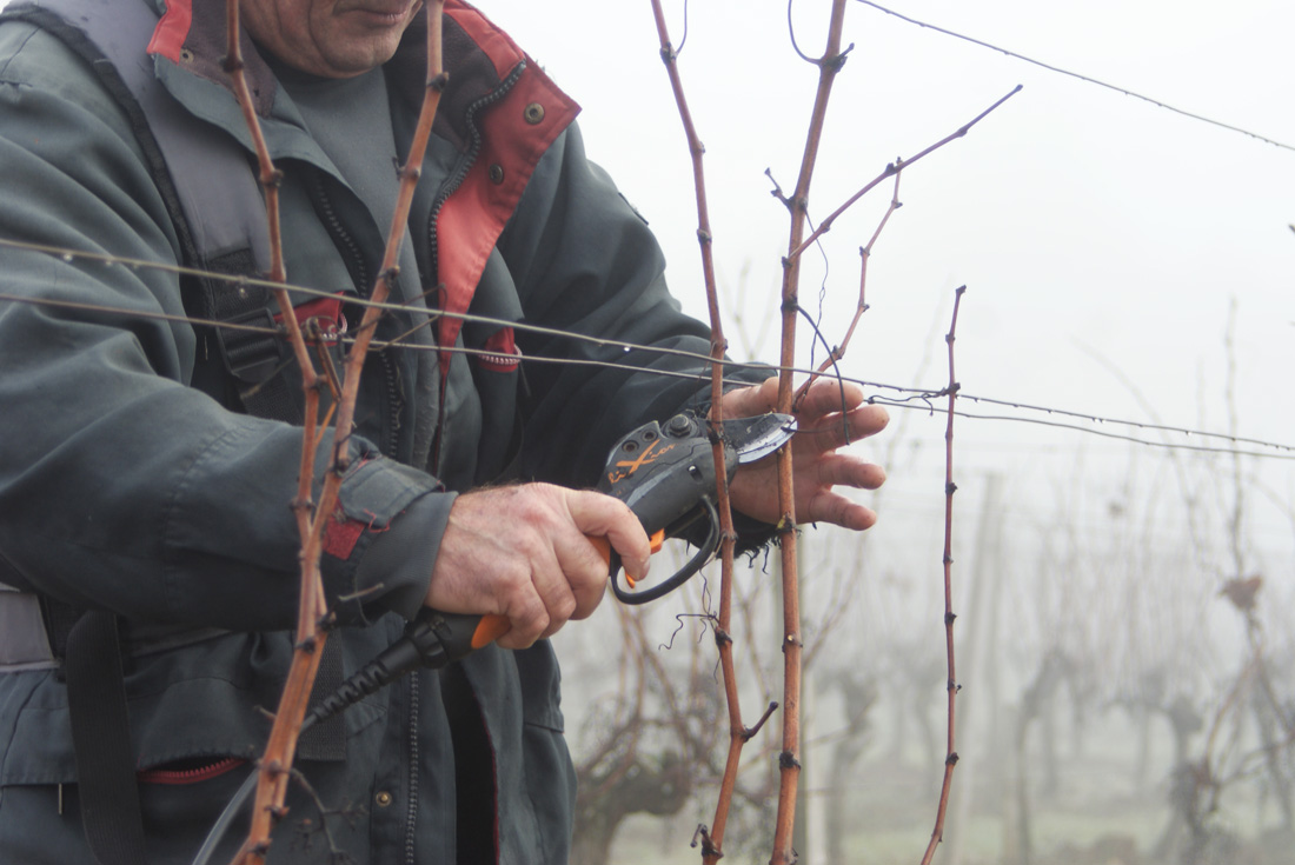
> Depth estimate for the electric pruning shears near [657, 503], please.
Around 97.3 cm.
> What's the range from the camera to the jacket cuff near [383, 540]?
Around 77.8 cm.
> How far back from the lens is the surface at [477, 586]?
Around 79.1 cm.
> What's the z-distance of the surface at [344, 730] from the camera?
Around 92.9 cm.
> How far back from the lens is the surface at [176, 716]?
Around 87.2 cm.
